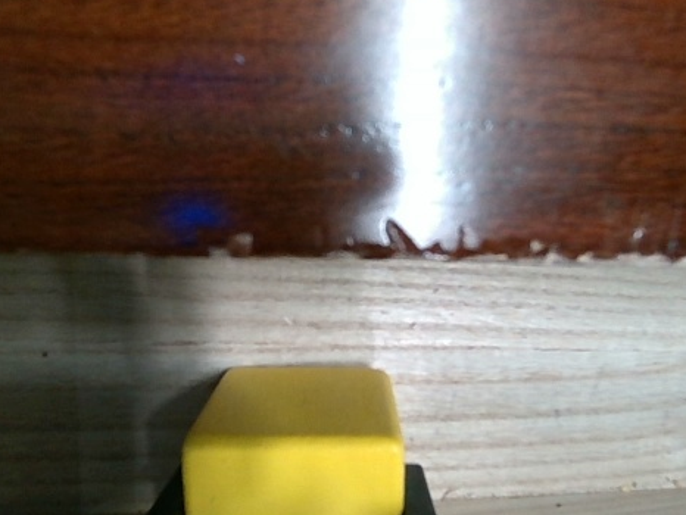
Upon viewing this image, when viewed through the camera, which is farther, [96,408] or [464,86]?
[96,408]

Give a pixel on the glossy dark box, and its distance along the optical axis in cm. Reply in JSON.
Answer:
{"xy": [309, 80], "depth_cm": 7.6}

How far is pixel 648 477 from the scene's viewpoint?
0.673 ft

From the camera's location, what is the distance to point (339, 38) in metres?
0.08

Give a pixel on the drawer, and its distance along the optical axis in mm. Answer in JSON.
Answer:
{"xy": [530, 374], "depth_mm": 188}

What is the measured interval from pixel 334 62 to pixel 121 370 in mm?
123

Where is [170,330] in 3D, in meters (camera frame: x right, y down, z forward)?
(-0.050, 0.021, 0.165)

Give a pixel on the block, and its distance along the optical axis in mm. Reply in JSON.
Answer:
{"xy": [295, 514], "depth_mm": 126}

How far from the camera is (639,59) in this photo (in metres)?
0.08

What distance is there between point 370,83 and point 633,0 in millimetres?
40

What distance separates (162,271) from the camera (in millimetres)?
161

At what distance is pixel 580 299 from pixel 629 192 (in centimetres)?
10.9

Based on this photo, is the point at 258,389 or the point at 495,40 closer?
the point at 495,40

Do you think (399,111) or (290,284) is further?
(290,284)

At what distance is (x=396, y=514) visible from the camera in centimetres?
12.5

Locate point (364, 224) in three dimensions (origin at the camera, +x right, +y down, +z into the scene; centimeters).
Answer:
(0.3, -0.4, 7.9)

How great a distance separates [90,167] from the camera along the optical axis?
0.07 m

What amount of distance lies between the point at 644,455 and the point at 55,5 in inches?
8.72

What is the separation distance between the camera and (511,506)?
0.627ft

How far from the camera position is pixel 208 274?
0.16 meters
